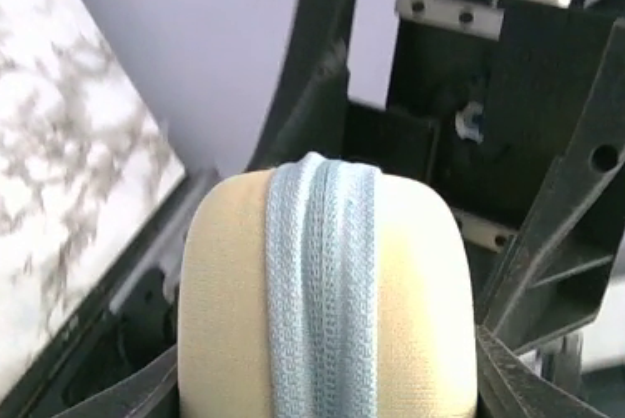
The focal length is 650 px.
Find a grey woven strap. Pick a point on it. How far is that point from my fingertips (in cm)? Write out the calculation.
Where the fingertips would meet: at (347, 338), depth ≈ 14.9 cm
Grey woven strap: at (321, 199), depth ≈ 10.2 cm
Ahead = object depth - fingertip depth = 10.2 - 14.9 = -4.7 cm
Right of the fingertips ≈ -0.2 cm
Down from the fingertips ≈ -2.8 cm
Straight-line distance = sqrt(ahead^2 + right^2 + down^2) = sqrt((-4.7)^2 + (-0.2)^2 + (-2.8)^2) = 5.5 cm
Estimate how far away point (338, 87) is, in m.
0.241
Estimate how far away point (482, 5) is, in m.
0.233
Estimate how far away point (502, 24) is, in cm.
22.6
